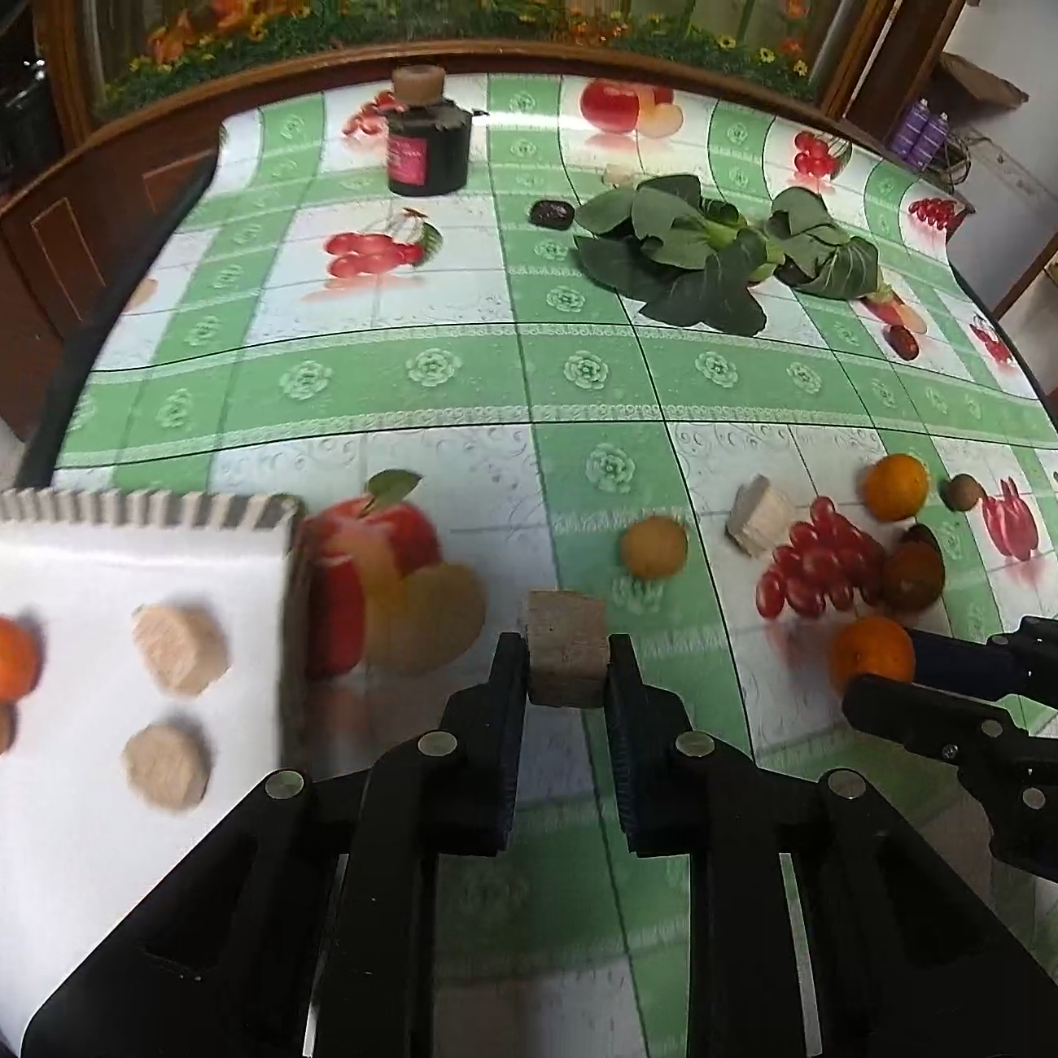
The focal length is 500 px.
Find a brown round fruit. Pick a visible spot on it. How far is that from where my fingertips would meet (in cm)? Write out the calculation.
Where the fingertips would meet: at (560, 662), depth ≈ 13.1 cm
Brown round fruit: at (655, 545), depth ≈ 16.7 cm
Ahead = object depth − fingertip depth = 16.7 − 13.1 = 3.6 cm
Right of the fingertips ≈ 3.2 cm
Down from the fingertips ≈ -3.0 cm
Straight-line distance = √(ahead² + right² + down²) = √(3.6² + 3.2² + (-3.0)²) = 5.7 cm
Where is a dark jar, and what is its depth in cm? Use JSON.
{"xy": [429, 137], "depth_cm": 23.2}
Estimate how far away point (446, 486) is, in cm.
18.4
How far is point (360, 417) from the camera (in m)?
0.190
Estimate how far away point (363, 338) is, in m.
0.209
